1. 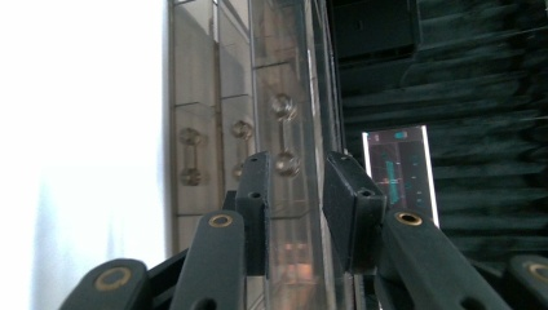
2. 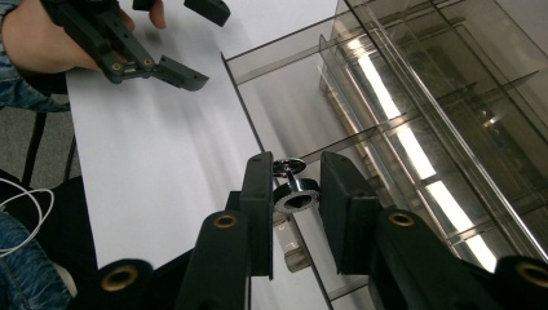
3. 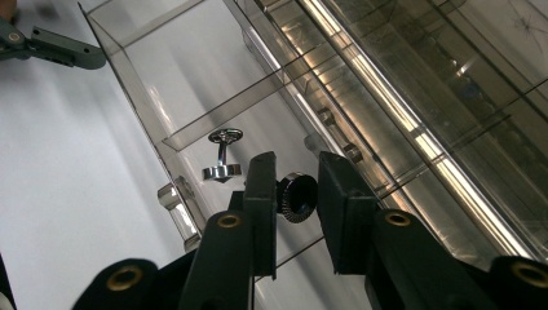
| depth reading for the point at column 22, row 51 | 7 in |
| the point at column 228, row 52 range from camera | 9 in |
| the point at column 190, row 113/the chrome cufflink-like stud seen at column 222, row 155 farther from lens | The point at column 190, row 113 |
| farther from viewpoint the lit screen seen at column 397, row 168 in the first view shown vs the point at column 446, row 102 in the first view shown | The point at column 446, row 102 in the first view shown |
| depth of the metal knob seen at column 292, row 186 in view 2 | 4 in |
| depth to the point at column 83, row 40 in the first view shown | 5 in |
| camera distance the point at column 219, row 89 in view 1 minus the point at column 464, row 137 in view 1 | -65 in |
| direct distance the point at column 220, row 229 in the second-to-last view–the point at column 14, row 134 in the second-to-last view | 52 in |
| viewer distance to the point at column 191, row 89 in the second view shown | 9 in |
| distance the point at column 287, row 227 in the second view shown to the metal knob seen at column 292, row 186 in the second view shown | 2 in |
